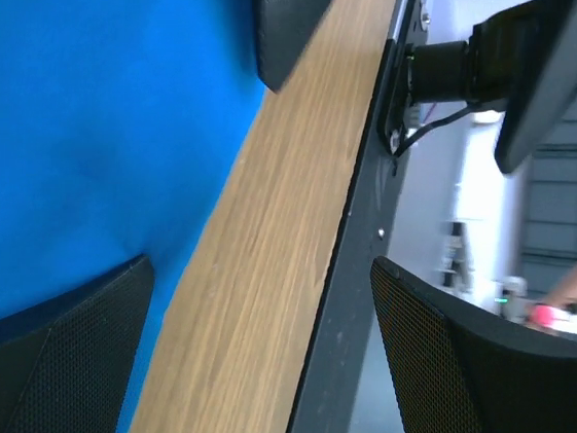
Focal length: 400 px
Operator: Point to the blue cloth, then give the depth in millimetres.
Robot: (x=77, y=116), 115 mm
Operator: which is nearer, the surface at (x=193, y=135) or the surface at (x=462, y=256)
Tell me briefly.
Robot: I'd say the surface at (x=193, y=135).
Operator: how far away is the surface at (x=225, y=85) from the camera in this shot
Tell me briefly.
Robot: Around 167 mm.
